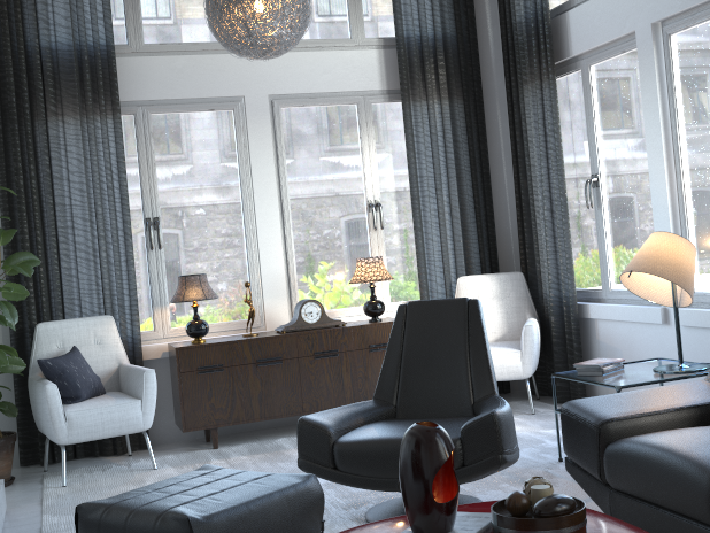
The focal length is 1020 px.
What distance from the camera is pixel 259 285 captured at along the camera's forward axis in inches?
253

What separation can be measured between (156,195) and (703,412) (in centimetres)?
371

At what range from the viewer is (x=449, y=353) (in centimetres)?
431

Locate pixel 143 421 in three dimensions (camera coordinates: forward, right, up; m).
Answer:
(5.46, -1.12, -0.82)

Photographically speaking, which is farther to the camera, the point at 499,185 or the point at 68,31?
the point at 499,185

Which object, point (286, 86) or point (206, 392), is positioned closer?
point (206, 392)

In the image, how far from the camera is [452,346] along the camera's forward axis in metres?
4.32

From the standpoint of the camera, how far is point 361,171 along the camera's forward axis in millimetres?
6635

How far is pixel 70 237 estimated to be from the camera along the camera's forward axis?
5996mm

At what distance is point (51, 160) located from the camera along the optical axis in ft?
19.7

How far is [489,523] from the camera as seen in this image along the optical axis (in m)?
2.67

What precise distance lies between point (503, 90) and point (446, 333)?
303cm

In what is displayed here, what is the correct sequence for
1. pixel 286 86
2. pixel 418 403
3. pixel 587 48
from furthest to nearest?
pixel 286 86, pixel 587 48, pixel 418 403

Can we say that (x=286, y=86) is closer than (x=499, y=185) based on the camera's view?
Yes

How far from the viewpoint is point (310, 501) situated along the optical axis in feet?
10.6

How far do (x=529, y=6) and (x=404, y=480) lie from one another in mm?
4330

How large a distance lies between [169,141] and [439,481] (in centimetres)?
406

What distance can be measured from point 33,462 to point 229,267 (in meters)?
1.60

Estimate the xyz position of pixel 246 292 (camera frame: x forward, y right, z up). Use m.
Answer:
(6.04, -0.64, -0.15)

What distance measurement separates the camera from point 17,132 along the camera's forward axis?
231 inches

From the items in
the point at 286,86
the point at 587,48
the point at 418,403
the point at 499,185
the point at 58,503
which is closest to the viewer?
the point at 418,403

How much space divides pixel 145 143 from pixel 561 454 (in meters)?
3.15

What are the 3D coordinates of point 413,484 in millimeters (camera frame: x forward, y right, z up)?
(2577, 147, -548)
